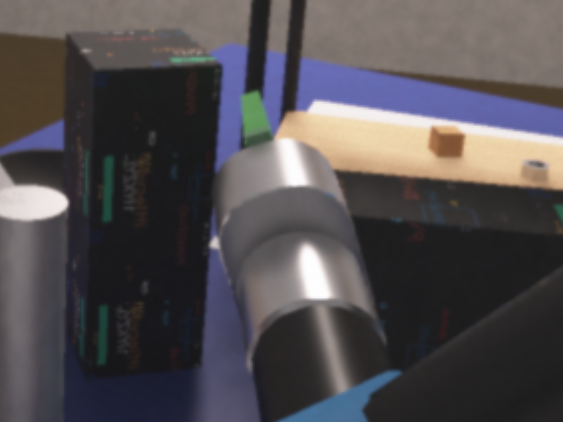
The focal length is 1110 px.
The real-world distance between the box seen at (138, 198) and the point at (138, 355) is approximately 9.4 cm.
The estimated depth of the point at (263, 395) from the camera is 36.2 cm.
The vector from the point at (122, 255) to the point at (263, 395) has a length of 23.2 cm.
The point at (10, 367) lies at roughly 27.0 cm from the camera.
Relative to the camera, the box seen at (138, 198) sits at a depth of 56.8 cm.
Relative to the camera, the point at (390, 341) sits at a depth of 61.2 cm.
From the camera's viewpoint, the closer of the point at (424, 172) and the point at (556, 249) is the point at (556, 249).
